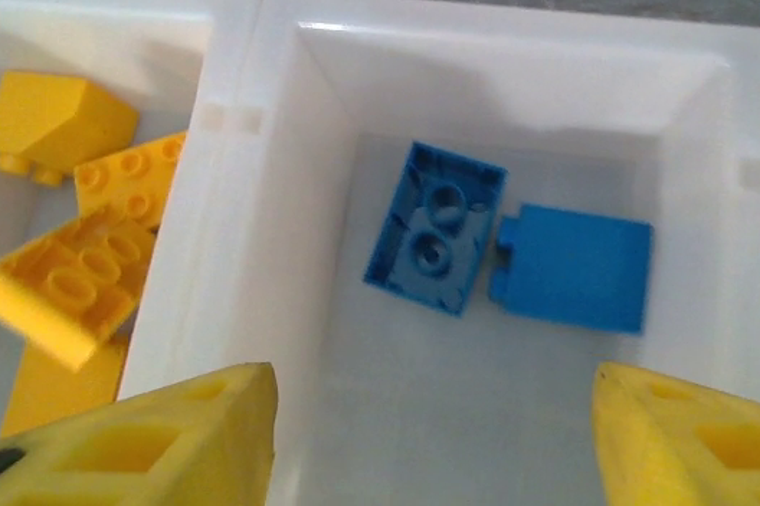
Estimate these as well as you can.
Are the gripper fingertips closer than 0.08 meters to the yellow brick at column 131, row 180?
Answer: No
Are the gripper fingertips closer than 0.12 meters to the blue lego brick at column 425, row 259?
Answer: Yes
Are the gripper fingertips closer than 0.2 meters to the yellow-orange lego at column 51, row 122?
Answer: Yes
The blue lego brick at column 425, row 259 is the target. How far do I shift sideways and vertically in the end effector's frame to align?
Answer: Left: 0.003 meters; down: 0.027 meters
